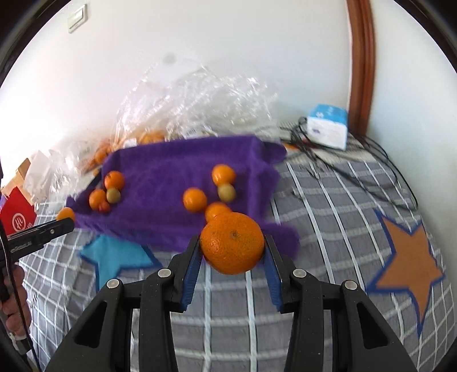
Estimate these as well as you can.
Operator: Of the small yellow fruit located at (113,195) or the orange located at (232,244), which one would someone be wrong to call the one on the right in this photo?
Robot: The small yellow fruit
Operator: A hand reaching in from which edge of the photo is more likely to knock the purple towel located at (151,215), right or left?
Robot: Left
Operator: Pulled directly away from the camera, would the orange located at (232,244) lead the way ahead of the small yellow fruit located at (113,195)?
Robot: No
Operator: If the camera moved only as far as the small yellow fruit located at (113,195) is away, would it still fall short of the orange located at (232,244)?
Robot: No
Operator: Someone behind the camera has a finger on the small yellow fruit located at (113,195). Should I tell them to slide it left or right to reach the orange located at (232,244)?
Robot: Right
